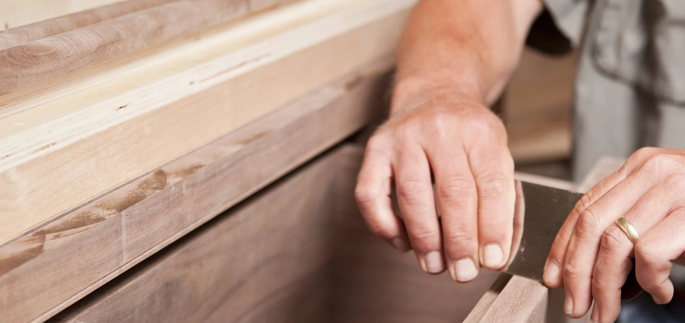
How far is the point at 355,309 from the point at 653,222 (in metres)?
0.48

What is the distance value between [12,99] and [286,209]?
0.36 meters

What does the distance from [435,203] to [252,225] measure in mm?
207

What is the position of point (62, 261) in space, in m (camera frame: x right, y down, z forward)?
(-0.17, 0.06, 0.52)

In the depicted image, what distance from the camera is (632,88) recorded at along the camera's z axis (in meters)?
1.12

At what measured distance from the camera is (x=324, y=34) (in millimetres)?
875

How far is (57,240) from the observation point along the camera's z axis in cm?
52

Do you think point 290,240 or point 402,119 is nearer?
point 402,119

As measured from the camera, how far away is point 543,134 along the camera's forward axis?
2.27 m

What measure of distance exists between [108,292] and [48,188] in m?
0.11

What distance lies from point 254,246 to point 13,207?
324mm

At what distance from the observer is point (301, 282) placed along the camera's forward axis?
929 mm

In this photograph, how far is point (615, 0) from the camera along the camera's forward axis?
3.70 ft

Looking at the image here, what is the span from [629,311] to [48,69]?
2.72ft

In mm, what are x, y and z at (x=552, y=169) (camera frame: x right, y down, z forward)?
(603, 23, 2332)

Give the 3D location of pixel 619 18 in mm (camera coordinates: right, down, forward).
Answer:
(387, -200, 1128)

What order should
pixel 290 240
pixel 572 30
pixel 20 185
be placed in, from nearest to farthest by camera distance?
pixel 20 185 < pixel 290 240 < pixel 572 30

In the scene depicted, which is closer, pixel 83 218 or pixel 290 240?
pixel 83 218

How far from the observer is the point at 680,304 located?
3.41 ft

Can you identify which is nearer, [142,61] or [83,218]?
[83,218]

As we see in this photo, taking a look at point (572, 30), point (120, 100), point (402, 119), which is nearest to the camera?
point (120, 100)

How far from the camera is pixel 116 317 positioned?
624 millimetres

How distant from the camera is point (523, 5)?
111 cm
